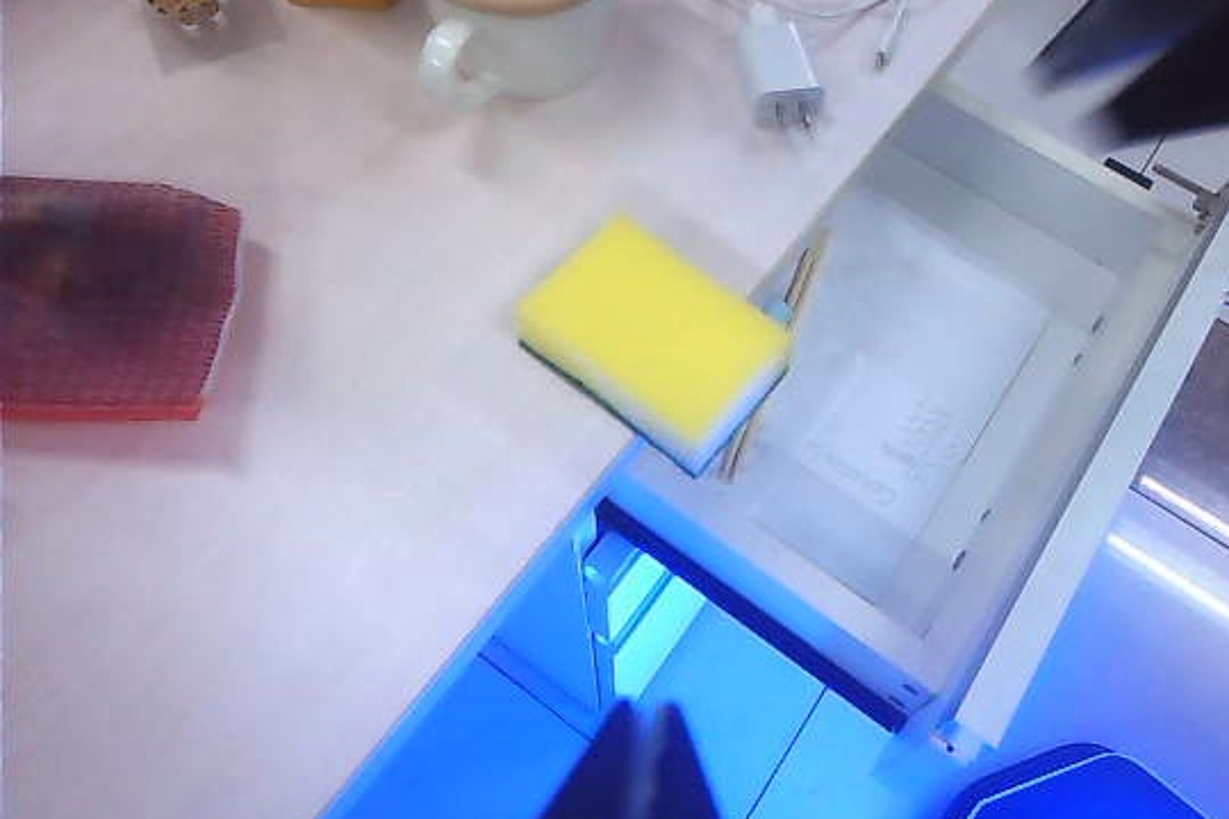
Which border of the frame, left or right, lies nearest the drawer @ (1009, 312)? right
Would the drawer @ (1009, 312) be left of centre in a horizontally flipped copy of this image? yes
